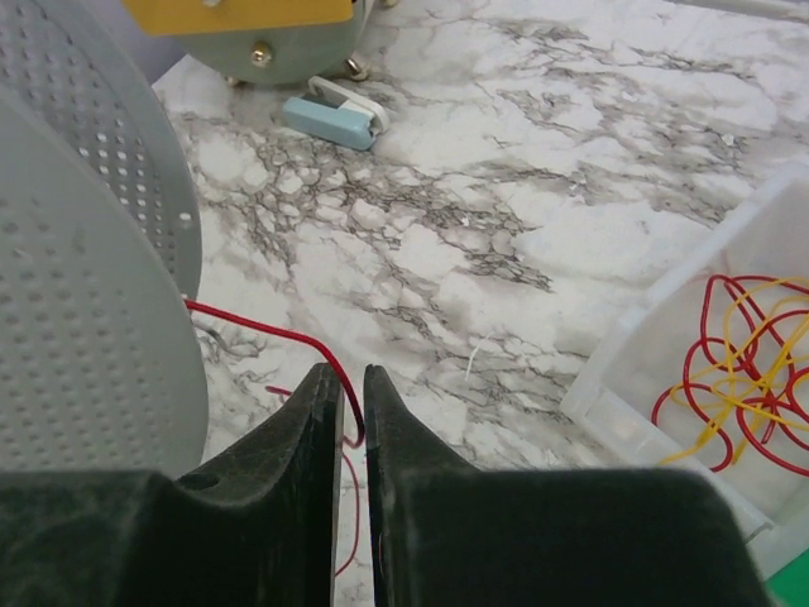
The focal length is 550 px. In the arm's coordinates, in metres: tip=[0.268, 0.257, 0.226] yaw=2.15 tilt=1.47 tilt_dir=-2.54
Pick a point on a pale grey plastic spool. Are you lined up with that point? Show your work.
Pale grey plastic spool: pixel (51, 316)
Spot straight below the gripper: (454, 535)
Offset right in the picture ≈ -0.030 m
Offset up in the picture ≈ -0.020 m (measured parallel to the ground, though from here the point appears above the landing spot)
Picture right, in the arm's axes = (cos(yaw), sin(yaw)) = (cos(2.15), sin(2.15)) = (-0.547, 0.837)
Picture up, in the arm's axes = (-sin(yaw), cos(yaw)) = (-0.837, -0.547)
Move = offset right * picture right + offset up * picture up = -0.030 * (-0.547, 0.837) + (-0.020) * (-0.837, -0.547) = (0.033, -0.014) m
New position = tip + move = (0.268, 0.257) + (0.033, -0.014) = (0.301, 0.243) m
Length of the move = sqrt(0.033^2 + (-0.014)^2) = 0.036 m
Lined up (within 0.02 m)? 0.036 >= 0.02, so no
